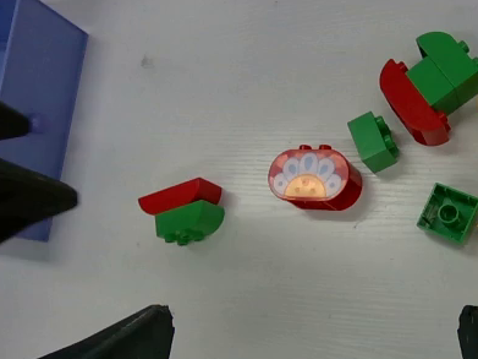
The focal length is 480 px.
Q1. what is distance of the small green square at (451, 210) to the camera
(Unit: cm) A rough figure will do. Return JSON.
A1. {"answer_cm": 32}

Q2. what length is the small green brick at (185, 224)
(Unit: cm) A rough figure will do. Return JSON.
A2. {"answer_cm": 6}

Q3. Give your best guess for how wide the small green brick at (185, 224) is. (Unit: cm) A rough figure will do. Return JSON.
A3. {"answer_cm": 3}

